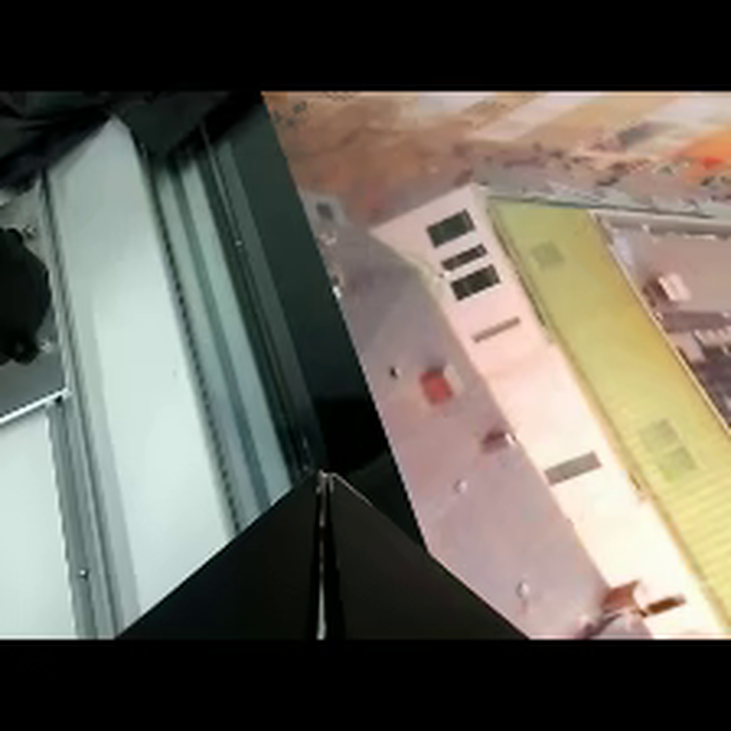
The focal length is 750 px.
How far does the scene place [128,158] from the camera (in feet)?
1.931

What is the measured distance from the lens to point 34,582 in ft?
1.523

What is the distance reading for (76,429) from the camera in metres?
0.498

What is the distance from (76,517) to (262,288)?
18.9 cm

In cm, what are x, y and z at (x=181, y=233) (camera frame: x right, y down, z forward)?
(-9.8, -12.5, 54.1)

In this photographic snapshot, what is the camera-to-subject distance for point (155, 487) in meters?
0.464

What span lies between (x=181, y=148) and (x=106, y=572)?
32.5 centimetres

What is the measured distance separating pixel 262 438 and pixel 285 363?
51 mm

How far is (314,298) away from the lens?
0.480m

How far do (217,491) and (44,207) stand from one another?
0.956 ft

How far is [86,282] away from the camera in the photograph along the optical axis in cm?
55.1

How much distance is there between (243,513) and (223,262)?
0.182 meters

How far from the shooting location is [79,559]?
45.7 cm

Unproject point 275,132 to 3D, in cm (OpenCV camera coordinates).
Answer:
(-3.0, -20.0, 54.6)

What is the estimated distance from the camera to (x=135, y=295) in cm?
53.1

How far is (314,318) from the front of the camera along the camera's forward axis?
474mm

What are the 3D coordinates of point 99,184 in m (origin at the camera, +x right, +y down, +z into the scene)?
(-0.171, -0.174, 0.588)

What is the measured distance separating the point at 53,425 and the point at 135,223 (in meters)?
0.164
